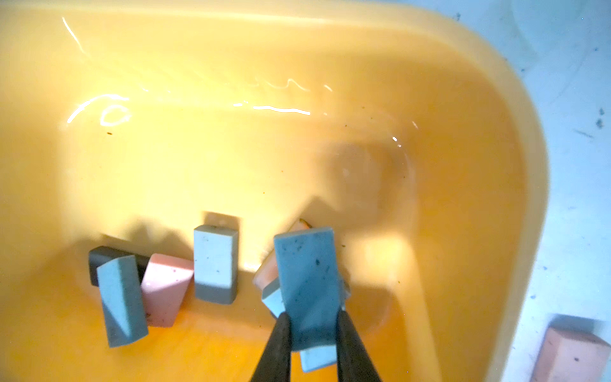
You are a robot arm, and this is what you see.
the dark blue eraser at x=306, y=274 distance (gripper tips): 2.4 cm
